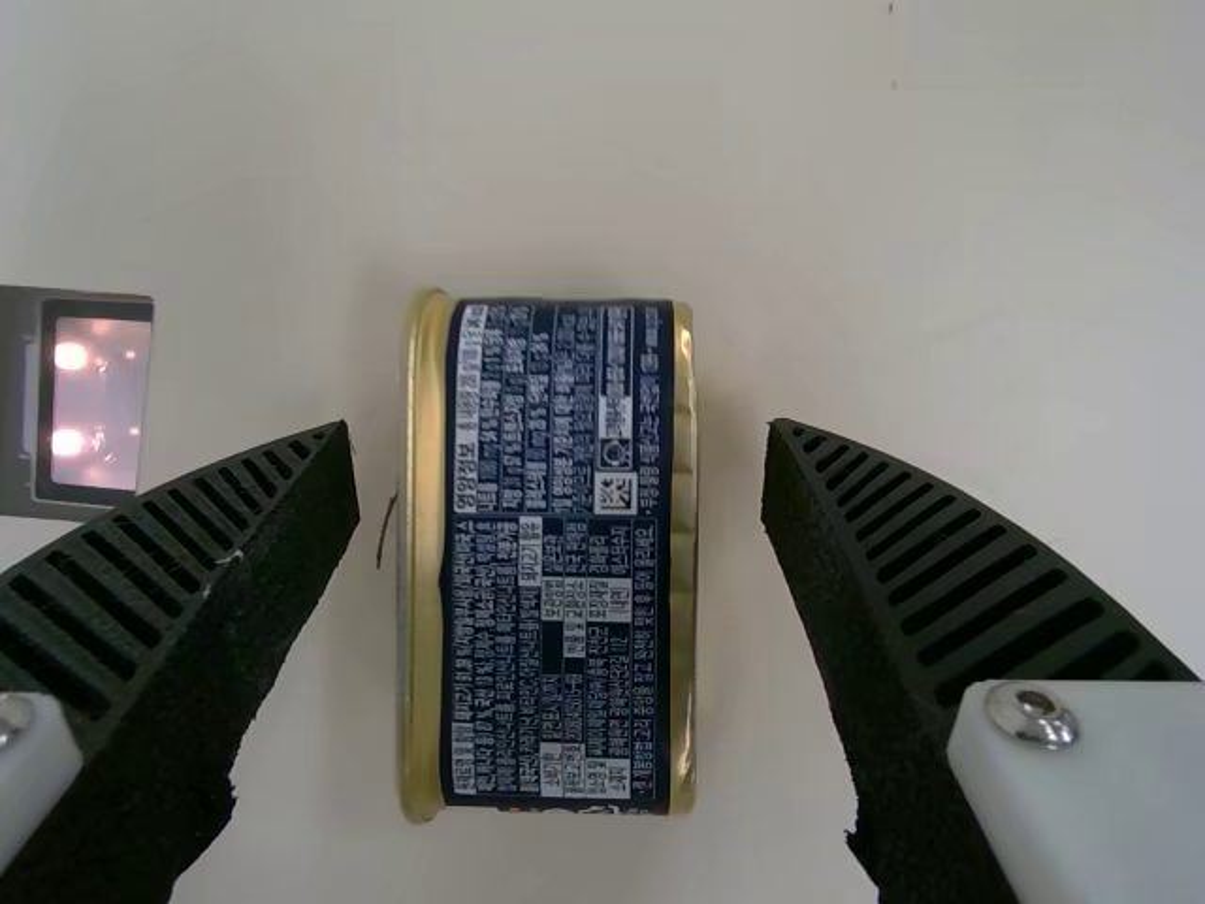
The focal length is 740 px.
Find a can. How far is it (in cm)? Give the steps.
Position in the image: (567, 567)
Edge pixels: (547, 300), (547, 808)
Apparent size = 808 − 300 = 508 px
True size ≈ 9.3 cm
Depth = focal length × true size ÷ apparent size = 740 × 9.3 ÷ 508 = 13.5 cm
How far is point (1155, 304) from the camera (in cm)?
18.0
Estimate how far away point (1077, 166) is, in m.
0.18
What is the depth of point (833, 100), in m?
0.19
